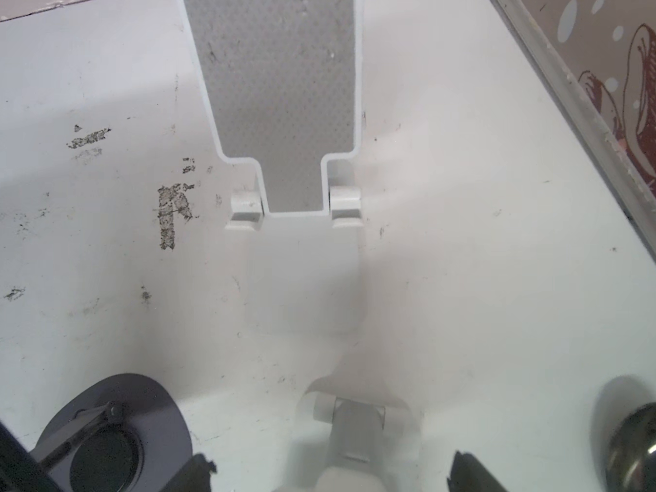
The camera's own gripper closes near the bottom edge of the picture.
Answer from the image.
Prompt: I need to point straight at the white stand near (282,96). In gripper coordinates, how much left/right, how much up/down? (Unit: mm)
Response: The in-plane displacement from the gripper axis to the white stand near (282,96) amounts to 19 millimetres to the left and 90 millimetres up.

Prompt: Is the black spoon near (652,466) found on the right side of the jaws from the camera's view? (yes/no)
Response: yes

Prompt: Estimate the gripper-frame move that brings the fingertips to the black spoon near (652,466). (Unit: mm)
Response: Move the gripper 152 millimetres to the right, 55 millimetres down and 38 millimetres forward.

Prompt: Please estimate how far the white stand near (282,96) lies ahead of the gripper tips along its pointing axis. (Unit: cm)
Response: 9.0 centimetres more.

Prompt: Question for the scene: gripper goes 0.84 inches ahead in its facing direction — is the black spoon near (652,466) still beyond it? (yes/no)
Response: yes

